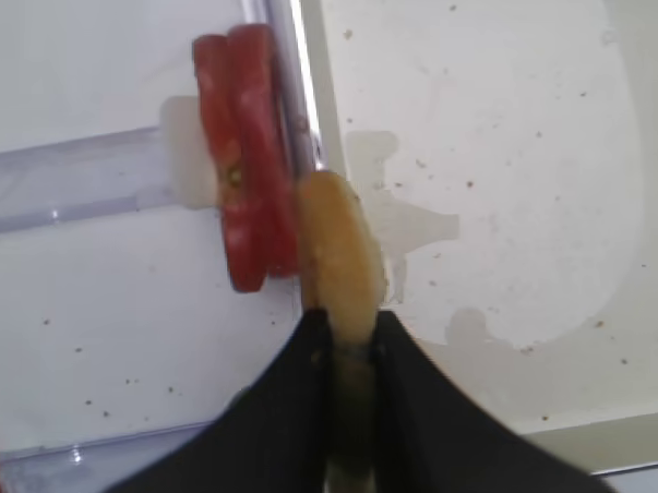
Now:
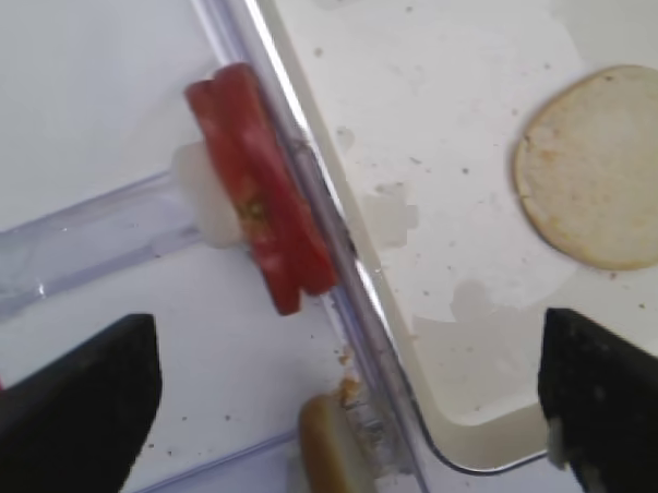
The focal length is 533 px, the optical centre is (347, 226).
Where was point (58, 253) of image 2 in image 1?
[43, 186]
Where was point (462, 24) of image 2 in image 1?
[496, 32]
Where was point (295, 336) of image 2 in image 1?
[262, 320]
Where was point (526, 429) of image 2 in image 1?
hidden
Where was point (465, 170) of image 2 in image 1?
[470, 184]
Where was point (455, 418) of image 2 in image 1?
hidden
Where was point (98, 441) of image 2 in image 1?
on the gripper
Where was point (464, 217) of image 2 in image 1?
[460, 233]
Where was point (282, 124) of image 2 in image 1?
[290, 100]
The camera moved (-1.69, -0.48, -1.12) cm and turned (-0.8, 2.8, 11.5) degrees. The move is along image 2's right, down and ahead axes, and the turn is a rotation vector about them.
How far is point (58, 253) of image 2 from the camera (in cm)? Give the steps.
In image 1: (43, 186)
Lens distortion: small
Corrected for the turn = (43, 186) rotated by (0.8, -2.8, -11.5) degrees = (5, 243)
Parallax in x = 5 - 58 = -53 px
Pixels from centre = 5 - 347 = -342 px
Depth = (focal length × move right - pixels from centre × move ahead) / parallax = (533 × (-1.69) - (-342) × (-1.12)) / (-53) = (-900.77 - 383.04) / (-53) = -1283.81 / (-53) = 24.2 cm
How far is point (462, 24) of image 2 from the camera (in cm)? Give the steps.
In image 1: (496, 32)
Lens distortion: small
Corrected for the turn = (496, 32) rotated by (0.8, -2.8, -11.5) degrees = (427, 3)
Parallax in x = 427 - 462 = -35 px
Pixels from centre = 427 - 347 = 80 px
Depth = (focal length × move right - pixels from centre × move ahead) / parallax = (533 × (-1.69) - 80 × (-1.12)) / (-35) = (-900.77 - (-89.6)) / (-35) = -811.17 / (-35) = 23.2 cm
